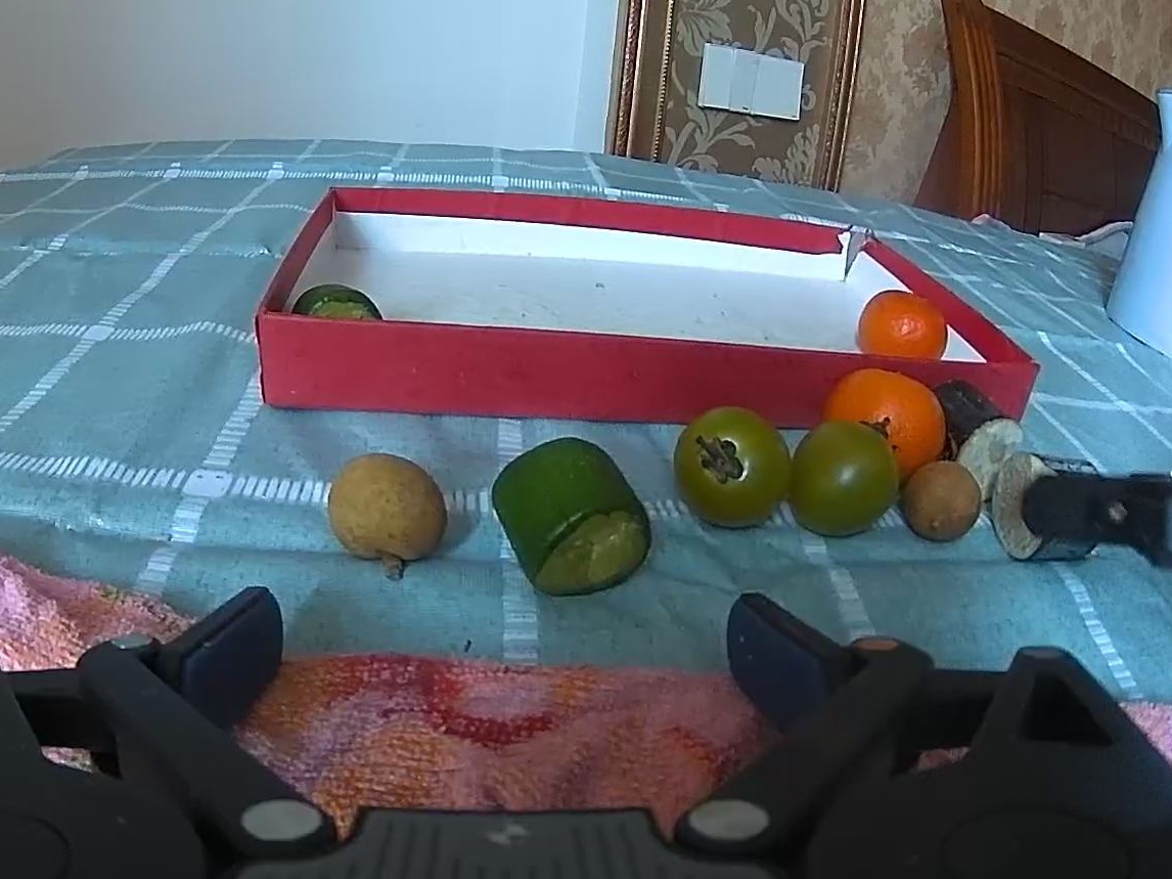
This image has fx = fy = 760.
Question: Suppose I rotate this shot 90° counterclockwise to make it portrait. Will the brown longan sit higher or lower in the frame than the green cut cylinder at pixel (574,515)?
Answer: lower

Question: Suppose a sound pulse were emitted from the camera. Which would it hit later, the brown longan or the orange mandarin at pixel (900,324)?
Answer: the orange mandarin

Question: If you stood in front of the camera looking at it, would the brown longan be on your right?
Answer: yes

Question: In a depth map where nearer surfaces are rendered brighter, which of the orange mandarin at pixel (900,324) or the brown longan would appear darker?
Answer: the orange mandarin

